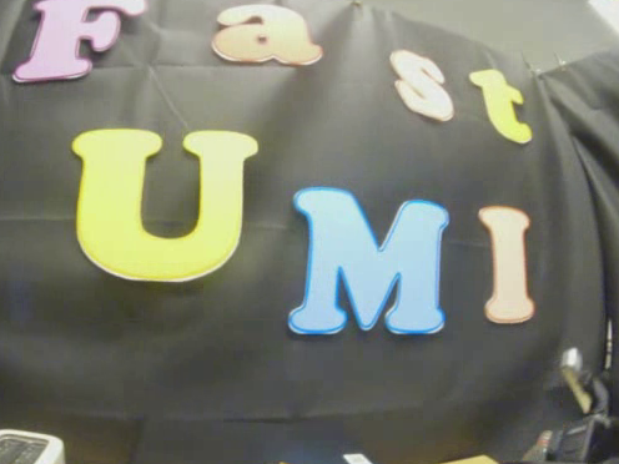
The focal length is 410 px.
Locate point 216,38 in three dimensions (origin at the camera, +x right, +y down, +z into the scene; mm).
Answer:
(-167, -526, 829)

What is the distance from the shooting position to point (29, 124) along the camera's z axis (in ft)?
2.077

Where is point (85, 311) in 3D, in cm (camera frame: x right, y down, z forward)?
(-38.7, 15.3, 60.1)

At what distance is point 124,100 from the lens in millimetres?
719

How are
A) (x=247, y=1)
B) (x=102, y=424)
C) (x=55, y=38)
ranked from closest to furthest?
1. (x=102, y=424)
2. (x=55, y=38)
3. (x=247, y=1)

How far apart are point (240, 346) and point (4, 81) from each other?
2.664 ft

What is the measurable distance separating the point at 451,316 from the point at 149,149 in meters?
0.742

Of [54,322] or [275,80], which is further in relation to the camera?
[275,80]

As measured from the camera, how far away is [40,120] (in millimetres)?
644

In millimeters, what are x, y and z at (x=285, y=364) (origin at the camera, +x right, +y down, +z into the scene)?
(-36, 279, 711)

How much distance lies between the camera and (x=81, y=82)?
0.694m

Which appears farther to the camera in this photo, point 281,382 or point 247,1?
point 247,1

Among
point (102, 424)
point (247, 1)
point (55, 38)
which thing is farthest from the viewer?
point (247, 1)

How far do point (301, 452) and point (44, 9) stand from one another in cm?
119.6

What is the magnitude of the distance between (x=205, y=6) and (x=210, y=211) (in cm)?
62.5

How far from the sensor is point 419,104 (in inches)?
37.81

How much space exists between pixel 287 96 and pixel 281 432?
0.740m

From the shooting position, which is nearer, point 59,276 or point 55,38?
point 59,276

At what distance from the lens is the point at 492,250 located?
0.930 metres

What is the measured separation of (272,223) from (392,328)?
0.342 metres

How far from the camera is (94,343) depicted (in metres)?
0.597

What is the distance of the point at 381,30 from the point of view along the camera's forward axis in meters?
0.986

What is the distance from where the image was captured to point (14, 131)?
0.617 metres
